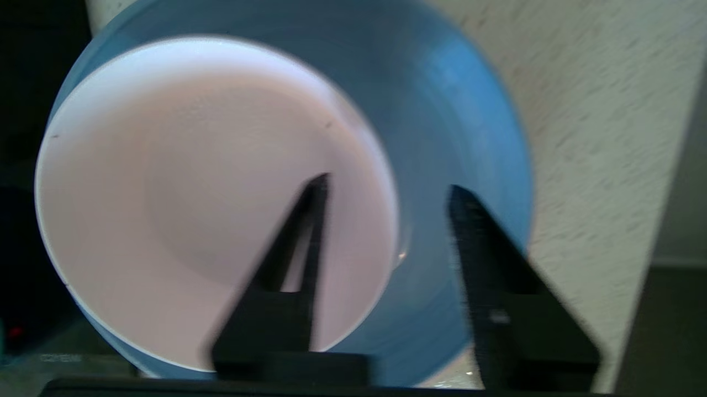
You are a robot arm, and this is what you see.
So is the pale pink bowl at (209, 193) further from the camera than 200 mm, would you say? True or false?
False
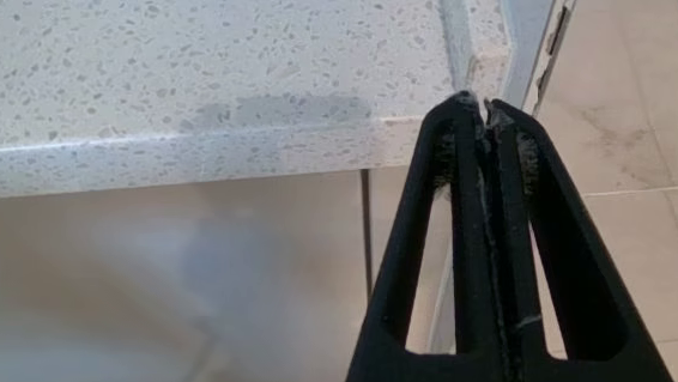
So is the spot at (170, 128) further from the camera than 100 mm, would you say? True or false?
True
